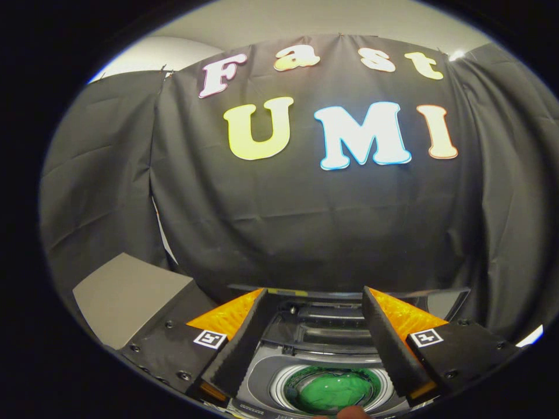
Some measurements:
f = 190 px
<question>how far between the spot at pixel (262, 155) and the black cloth wall at (314, 221)
Report lengths in centimeters. A rough figure will do.</question>
<answer>I'd say 37 cm.</answer>
<question>Tell me the distance from the viewpoint to the black cloth wall at (314, 221). Report lengths in centimeters. A rough figure will do.</question>
<answer>It's roughly 72 cm from the lens.</answer>
<question>In this picture, how far from the camera is the spot at pixel (262, 155) (centimeters)? A rough figure will do.</question>
<answer>74 cm, roughly.</answer>
